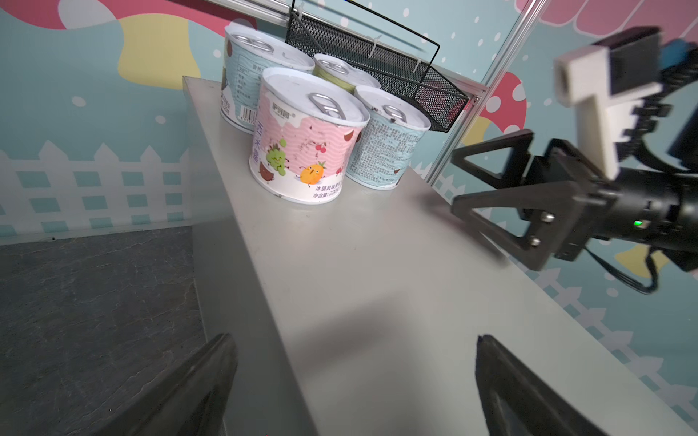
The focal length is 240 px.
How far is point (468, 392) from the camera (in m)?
0.117
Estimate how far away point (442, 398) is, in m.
0.111
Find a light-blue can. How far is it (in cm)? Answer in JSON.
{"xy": [393, 132], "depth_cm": 19.9}
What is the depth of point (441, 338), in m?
0.134
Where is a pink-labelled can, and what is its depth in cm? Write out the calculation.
Location: (311, 118)
Edge pixels: (256, 120), (349, 156)
Apparent span = √((349 - 256)² + (156 - 120)²) = 100 px
Actual span ≈ 6.3 cm
Depth = focal length × actual span / apparent span = 240 × 6.3 / 100 = 15.1 cm
